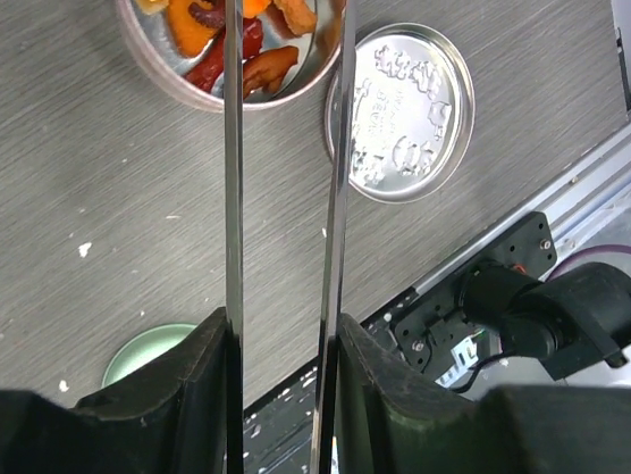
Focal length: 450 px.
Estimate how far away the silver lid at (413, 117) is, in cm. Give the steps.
Real size ≈ 14.0 cm
Edge pixels: (409, 201), (418, 24)
Size in pixels = √((418 − 409)² + (201 − 24)²) = 177 px
Depth = focal length × real size / size in pixels = 450 × 14.0 / 177 = 35.6 cm
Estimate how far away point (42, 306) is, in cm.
31.1
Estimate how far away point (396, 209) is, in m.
0.395
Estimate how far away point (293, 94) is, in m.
0.268
